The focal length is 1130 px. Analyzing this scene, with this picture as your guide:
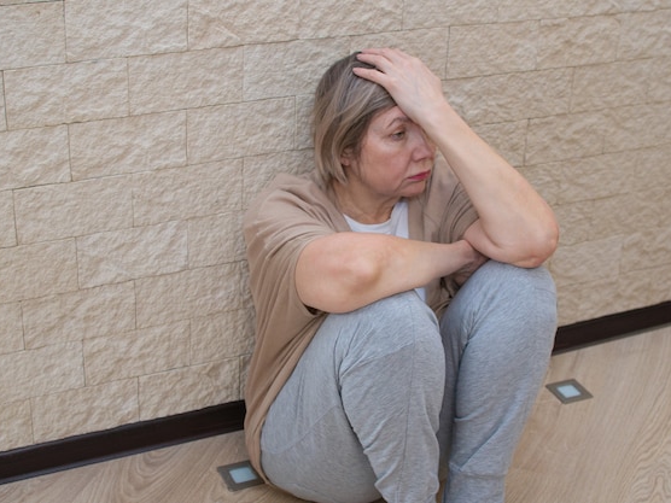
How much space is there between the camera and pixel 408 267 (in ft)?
5.70

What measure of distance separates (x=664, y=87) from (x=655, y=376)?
0.62m

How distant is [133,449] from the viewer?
6.83 ft

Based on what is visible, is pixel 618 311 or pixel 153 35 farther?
pixel 618 311

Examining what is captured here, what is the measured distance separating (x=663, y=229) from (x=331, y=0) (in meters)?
1.03

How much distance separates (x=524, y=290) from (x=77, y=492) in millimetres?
845

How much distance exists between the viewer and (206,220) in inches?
77.5

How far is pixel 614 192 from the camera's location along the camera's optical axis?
2.40 meters

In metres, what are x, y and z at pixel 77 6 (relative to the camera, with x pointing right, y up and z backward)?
(-0.39, 0.37, -1.70)

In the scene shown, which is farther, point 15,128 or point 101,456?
point 101,456

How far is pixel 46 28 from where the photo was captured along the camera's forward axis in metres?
1.70

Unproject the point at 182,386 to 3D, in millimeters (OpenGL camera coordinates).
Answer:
(-282, -250, -2083)

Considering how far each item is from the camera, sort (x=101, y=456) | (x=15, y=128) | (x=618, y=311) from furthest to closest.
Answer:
(x=618, y=311)
(x=101, y=456)
(x=15, y=128)

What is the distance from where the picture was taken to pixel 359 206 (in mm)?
1952

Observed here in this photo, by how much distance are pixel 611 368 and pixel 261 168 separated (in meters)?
0.96

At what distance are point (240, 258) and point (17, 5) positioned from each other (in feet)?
1.99

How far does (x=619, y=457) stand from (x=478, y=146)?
716 millimetres

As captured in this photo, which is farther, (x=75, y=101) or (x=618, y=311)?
(x=618, y=311)

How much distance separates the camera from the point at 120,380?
201 cm

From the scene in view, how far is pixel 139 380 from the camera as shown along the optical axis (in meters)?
2.03

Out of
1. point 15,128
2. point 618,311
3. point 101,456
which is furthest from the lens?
point 618,311

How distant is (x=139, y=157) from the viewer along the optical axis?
1.86 meters

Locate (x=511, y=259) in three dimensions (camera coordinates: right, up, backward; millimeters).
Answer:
(282, -14, -1809)
